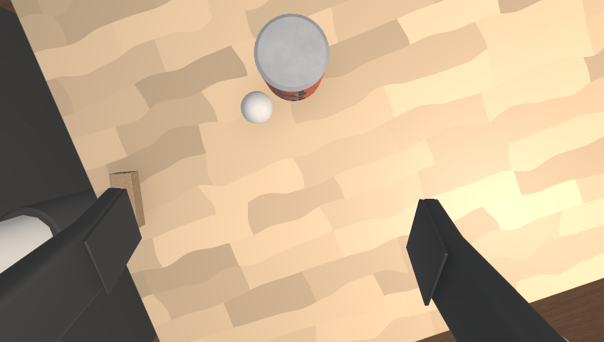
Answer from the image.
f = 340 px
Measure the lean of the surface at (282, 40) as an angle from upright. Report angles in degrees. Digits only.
90
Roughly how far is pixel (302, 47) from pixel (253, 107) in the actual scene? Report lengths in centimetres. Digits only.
10.4
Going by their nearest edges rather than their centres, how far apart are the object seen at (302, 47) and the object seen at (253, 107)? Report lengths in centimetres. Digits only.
0.8
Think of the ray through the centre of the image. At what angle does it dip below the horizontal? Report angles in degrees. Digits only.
83
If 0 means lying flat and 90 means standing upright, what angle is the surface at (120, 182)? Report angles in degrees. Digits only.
0
